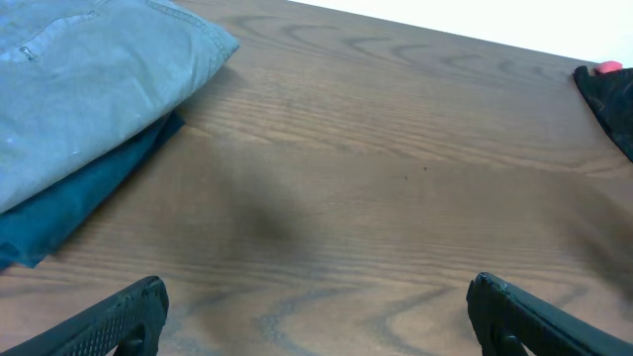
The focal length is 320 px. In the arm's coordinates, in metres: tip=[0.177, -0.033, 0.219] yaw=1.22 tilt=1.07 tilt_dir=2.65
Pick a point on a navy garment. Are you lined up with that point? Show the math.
Navy garment: pixel (41, 222)
Where the gripper would land, going straight down: below the image
Error right in the image ~ -0.172 m
Error up in the image ~ 0.079 m
Image right, in the arm's axes = (cos(yaw), sin(yaw)) = (cos(1.22), sin(1.22)) = (0.344, 0.939)
Image up, in the arm's axes = (-sin(yaw), cos(yaw)) = (-0.939, 0.344)
Move = error right * image right + error up * image up = -0.172 * (0.344, 0.939) + 0.079 * (-0.939, 0.344) = (-0.133, -0.134) m
Target = tip + move = (0.177, -0.033) + (-0.133, -0.134) = (0.044, -0.167) m
Length of the move = sqrt((-0.133)**2 + (-0.134)**2) = 0.189 m
Lined up (within 0.02 m)? 0.189 >= 0.02, so no
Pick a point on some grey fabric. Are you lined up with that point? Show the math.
Grey fabric: pixel (106, 59)
Where the gripper would land, going straight down: below the image
Error right in the image ~ -0.167 m
Error up in the image ~ 0.223 m
Image right, in the arm's axes = (cos(yaw), sin(yaw)) = (cos(1.22), sin(1.22)) = (0.344, 0.939)
Image up, in the arm's axes = (-sin(yaw), cos(yaw)) = (-0.939, 0.344)
Move = error right * image right + error up * image up = -0.167 * (0.344, 0.939) + 0.223 * (-0.939, 0.344) = (-0.267, -0.080) m
Target = tip + move = (0.177, -0.033) + (-0.267, -0.080) = (-0.090, -0.113) m
Length of the move = sqrt((-0.267)**2 + (-0.080)**2) = 0.279 m
Lined up (within 0.02 m)? 0.279 >= 0.02, so no
